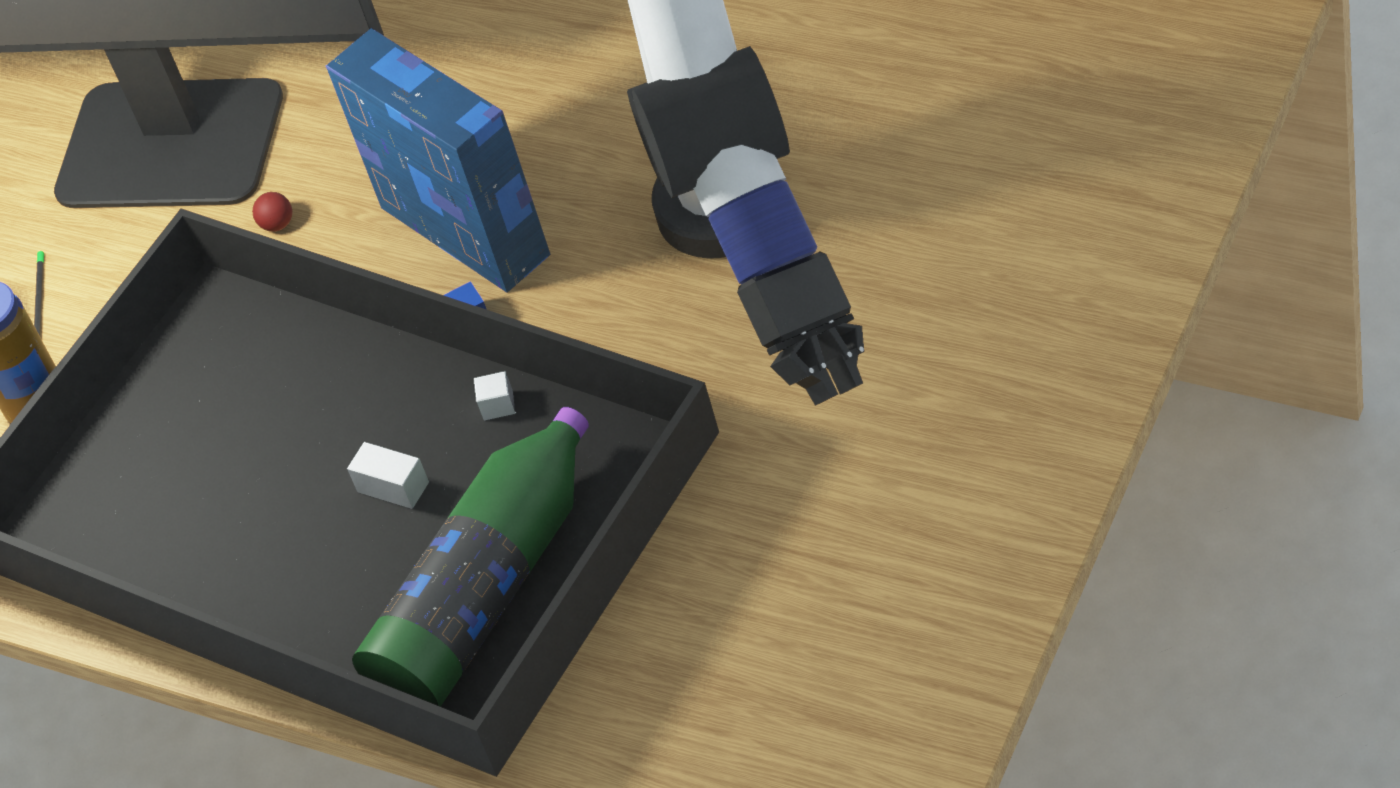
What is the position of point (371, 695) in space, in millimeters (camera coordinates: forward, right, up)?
(2781, -283, -260)

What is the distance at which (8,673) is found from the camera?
12.588 ft

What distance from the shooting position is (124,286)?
3.12 metres

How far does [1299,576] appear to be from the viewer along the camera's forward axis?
11.785 feet

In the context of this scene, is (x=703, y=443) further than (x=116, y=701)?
No

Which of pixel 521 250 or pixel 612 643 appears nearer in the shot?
pixel 612 643

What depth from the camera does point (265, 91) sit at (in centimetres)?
334.3

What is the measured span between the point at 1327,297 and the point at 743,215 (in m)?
1.10

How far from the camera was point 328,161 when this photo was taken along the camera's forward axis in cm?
327.8

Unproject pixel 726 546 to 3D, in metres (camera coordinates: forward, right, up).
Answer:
(2.888, 0.024, -0.136)

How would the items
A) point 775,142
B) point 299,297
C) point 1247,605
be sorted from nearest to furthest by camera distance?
point 775,142 < point 299,297 < point 1247,605

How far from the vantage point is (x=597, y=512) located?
2934mm

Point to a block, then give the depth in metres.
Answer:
(494, 395), 3.002 metres

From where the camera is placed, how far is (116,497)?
3.05 m

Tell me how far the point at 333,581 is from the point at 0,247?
605mm

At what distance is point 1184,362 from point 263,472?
1218mm

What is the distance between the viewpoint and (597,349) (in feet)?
9.71

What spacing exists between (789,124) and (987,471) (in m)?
0.48
